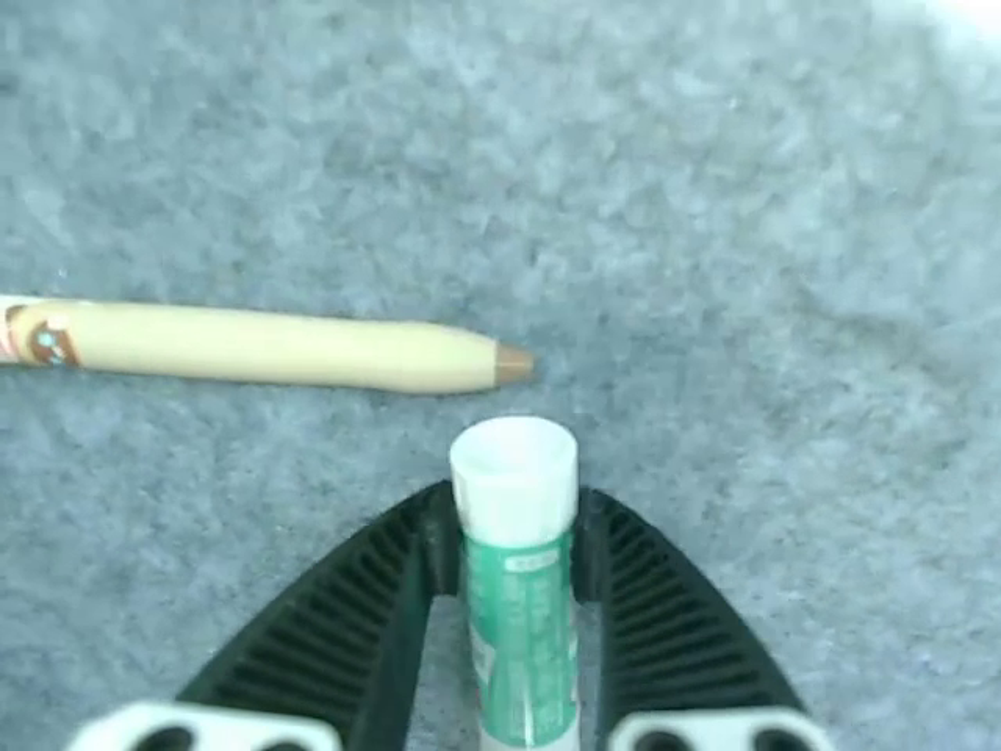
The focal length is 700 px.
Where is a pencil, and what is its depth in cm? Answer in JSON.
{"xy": [268, 346], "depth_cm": 10.6}
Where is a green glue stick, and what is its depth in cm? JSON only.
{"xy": [516, 628], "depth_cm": 11.7}
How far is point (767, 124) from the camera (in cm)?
9.7
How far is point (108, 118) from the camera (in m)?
0.101
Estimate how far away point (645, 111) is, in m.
0.097
